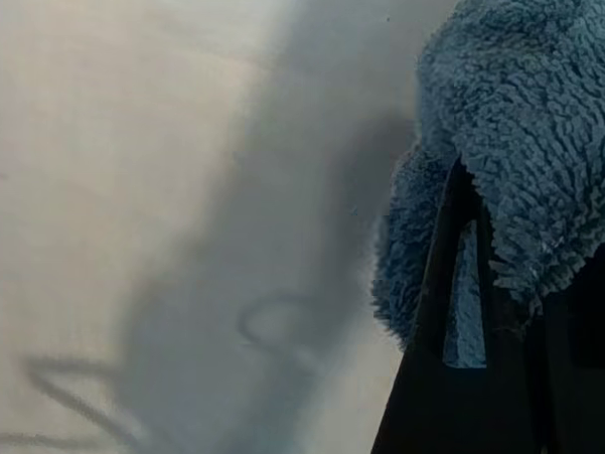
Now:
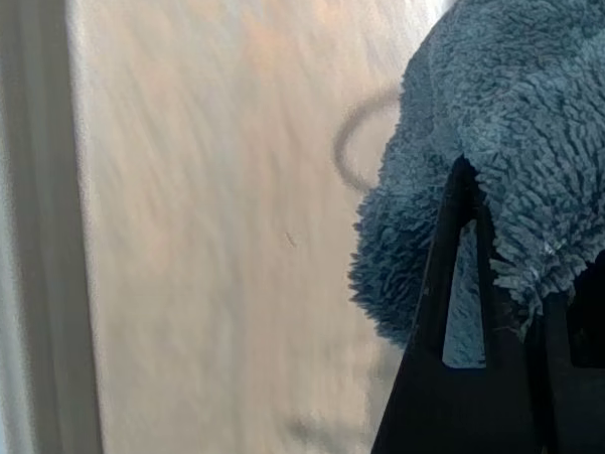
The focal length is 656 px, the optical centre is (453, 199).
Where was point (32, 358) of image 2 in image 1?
out of view
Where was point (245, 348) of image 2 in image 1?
out of view
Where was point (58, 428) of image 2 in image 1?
out of view
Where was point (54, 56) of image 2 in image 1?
out of view
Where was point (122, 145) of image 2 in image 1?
out of view
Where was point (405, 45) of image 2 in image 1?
out of view
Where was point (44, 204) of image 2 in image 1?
out of view
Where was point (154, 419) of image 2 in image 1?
out of view
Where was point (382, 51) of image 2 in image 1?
out of view
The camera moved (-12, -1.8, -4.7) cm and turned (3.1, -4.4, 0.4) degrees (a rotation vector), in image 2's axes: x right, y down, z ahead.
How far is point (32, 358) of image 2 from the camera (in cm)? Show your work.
Same point in image 1: out of view, so can't triangulate
Depth by eye ≈ 44.1 cm
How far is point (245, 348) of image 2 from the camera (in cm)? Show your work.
Same point in image 1: out of view, so can't triangulate
Depth by eye ≈ 46.0 cm
